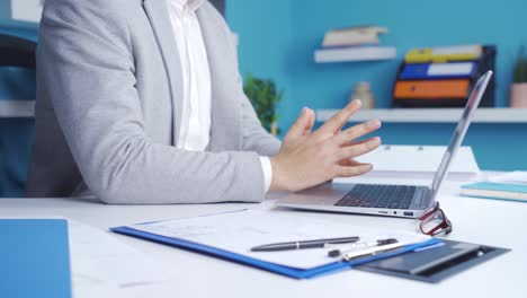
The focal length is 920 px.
Q: How far off is the ballpoint pen located at (303, 244) from whoever took this picture (millimeters)?
A: Roughly 989 mm.
Q: Which object lies further away from the lens, pixel (363, 254) or the open laptop?
A: The open laptop.
Q: I'm trying to tell which is farther from the camera, the laptop keyboard or the blue folder located at (264, 263).
A: The laptop keyboard.
Q: Say whether pixel (226, 253) sits closer to the lens than pixel (160, 2) does.
A: Yes.
